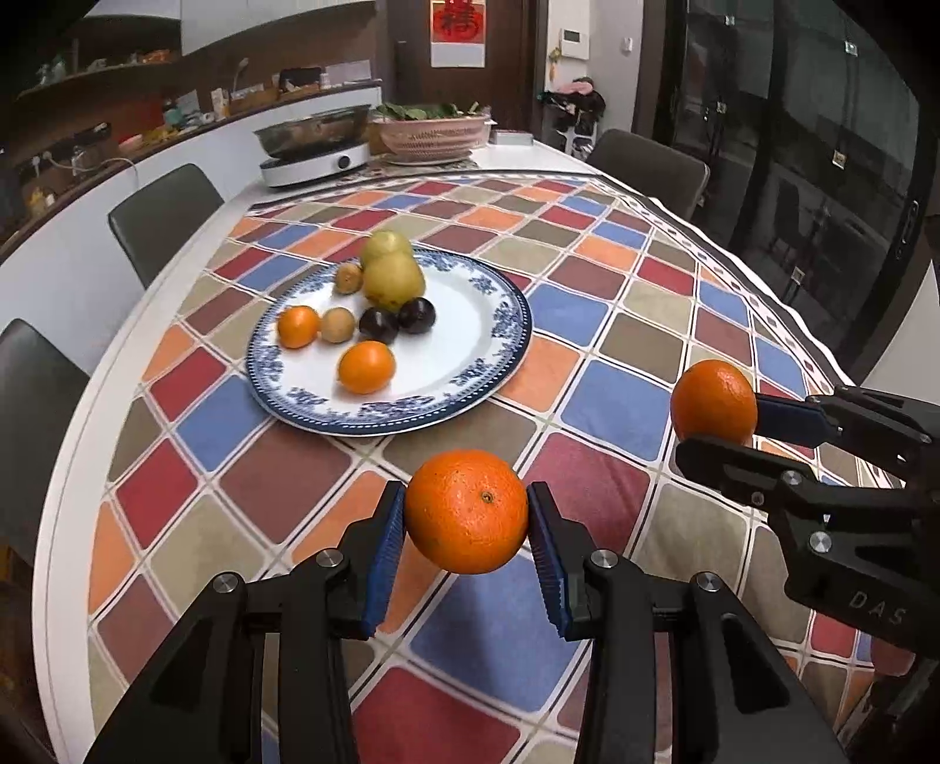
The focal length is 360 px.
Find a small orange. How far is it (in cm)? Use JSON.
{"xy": [465, 499], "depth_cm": 10.3}
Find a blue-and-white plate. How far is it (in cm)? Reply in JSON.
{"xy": [455, 364], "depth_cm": 23.9}
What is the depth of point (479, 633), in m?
0.14
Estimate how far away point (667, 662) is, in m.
0.12
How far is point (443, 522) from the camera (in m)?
0.10
